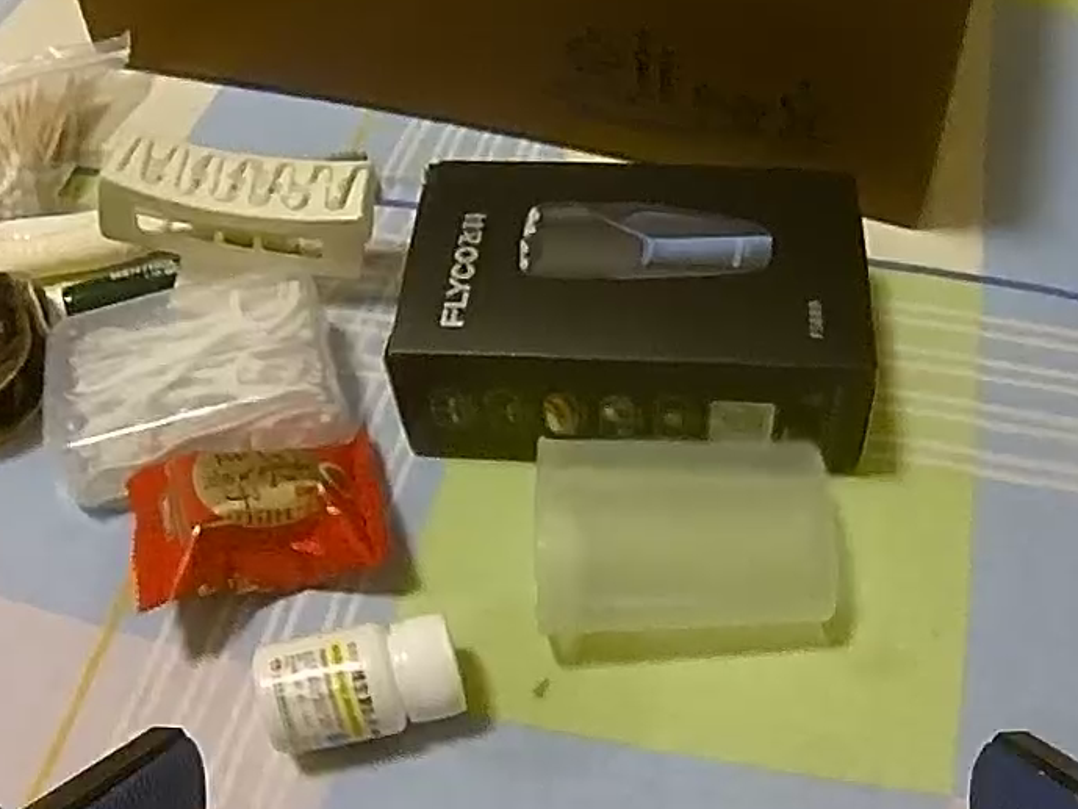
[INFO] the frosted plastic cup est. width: 5.1 cm.
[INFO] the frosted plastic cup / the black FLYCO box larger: The black FLYCO box.
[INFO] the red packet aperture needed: 3.6 cm.
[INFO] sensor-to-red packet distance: 28.3 cm.
